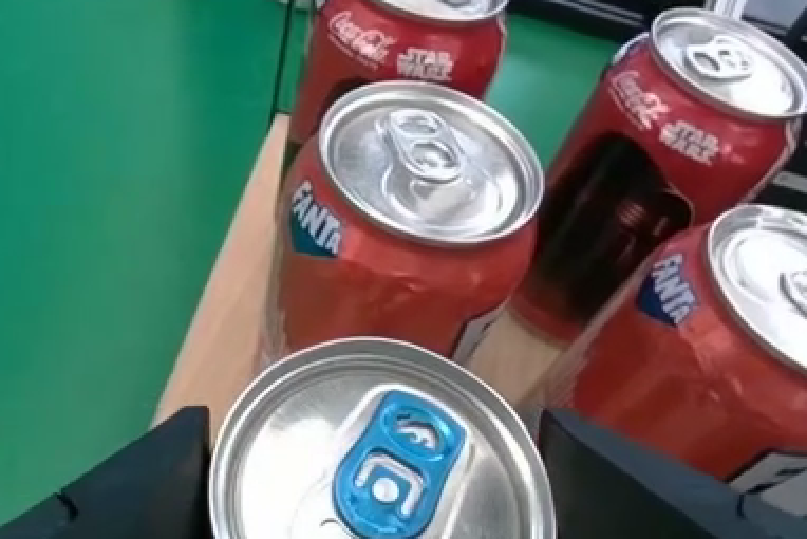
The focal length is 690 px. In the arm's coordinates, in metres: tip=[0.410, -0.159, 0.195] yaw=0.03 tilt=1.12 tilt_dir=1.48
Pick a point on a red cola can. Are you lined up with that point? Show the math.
Red cola can: at (681, 142)
Spot straight below the gripper: (377, 441)
Error right in the picture ≈ 0.106 m
Error up in the picture ≈ 0.123 m
Picture right, in the arm's axes = (cos(yaw), sin(yaw)) = (cos(0.03), sin(0.03)) = (1.000, 0.030)
Picture up, in the arm's axes = (-sin(yaw), cos(yaw)) = (-0.030, 1.000)
Move = error right × picture right + error up × picture up = 0.106 × (1.000, 0.030) + 0.123 × (-0.030, 1.000) = (0.102, 0.126) m
Goal = tip + move = (0.410, -0.159) + (0.102, 0.126) = (0.512, -0.033) m
Length of the move = √(0.102² + 0.126²) = 0.162 m
Lined up (within 0.02 m)? 0.162 ≥ 0.02, so no
